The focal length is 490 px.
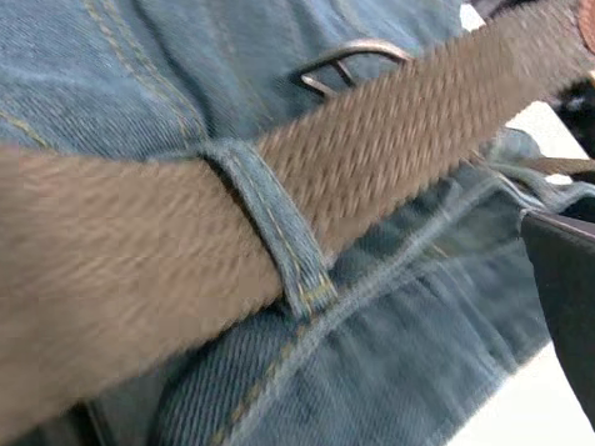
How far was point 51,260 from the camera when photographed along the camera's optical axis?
7.9 cm

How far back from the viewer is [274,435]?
97mm

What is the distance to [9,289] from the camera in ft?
0.24

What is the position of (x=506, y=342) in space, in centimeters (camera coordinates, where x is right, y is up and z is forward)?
(6.2, -3.6, 14.6)

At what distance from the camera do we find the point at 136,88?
0.381 feet

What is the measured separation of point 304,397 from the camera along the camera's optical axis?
0.10 metres

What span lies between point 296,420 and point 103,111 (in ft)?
0.24

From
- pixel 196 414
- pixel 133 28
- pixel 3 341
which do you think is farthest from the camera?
pixel 133 28

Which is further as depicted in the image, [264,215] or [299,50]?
[299,50]

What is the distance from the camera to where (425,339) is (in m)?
0.13

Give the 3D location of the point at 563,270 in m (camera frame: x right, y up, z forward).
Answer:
(0.047, -0.008, 0.085)

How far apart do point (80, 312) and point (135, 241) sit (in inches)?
0.57

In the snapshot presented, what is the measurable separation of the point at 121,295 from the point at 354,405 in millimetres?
57

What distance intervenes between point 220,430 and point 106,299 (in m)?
0.03

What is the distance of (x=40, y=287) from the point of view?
77 mm

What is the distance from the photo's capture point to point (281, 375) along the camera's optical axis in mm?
101

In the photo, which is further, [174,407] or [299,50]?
[299,50]
